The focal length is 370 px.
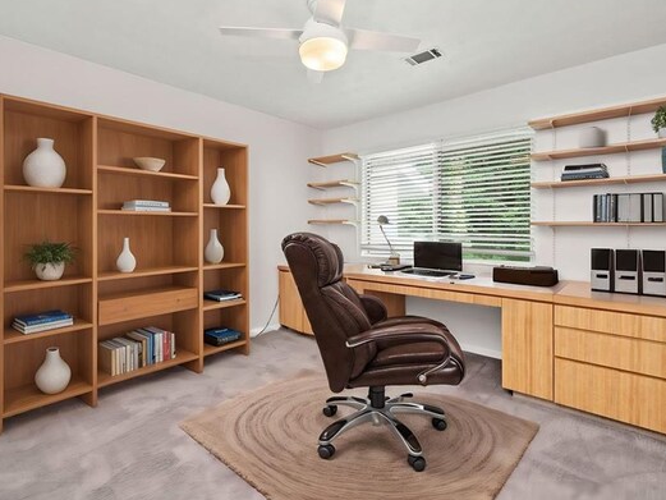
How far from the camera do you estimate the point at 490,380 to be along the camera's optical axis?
3011mm

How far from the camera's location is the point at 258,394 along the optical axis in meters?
2.72

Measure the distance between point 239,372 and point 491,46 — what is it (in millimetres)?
3157

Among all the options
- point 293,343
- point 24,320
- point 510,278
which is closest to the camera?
point 24,320

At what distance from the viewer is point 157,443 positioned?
82.8 inches

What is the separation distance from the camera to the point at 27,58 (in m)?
2.54

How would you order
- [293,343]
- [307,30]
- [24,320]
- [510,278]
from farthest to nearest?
[293,343], [510,278], [24,320], [307,30]

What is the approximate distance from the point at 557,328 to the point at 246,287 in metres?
2.54

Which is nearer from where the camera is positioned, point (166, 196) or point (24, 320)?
point (24, 320)

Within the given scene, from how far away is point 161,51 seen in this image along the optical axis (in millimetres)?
2682

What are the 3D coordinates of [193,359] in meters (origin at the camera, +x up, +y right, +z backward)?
(-0.92, -1.18, -3.13)

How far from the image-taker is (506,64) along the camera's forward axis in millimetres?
2932

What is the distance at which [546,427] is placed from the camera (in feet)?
7.55

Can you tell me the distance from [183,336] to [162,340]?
0.97 ft

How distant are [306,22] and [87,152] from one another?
174 centimetres

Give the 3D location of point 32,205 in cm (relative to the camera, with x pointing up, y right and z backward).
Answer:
(31, -210, -257)

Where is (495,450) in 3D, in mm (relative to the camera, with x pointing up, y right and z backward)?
(-1080, 873, -2046)

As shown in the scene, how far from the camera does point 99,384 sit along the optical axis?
2590 mm

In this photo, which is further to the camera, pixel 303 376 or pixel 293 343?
pixel 293 343

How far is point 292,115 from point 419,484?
12.2 feet

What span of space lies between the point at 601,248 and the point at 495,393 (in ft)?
4.20

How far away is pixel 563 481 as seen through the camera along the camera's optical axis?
1811mm
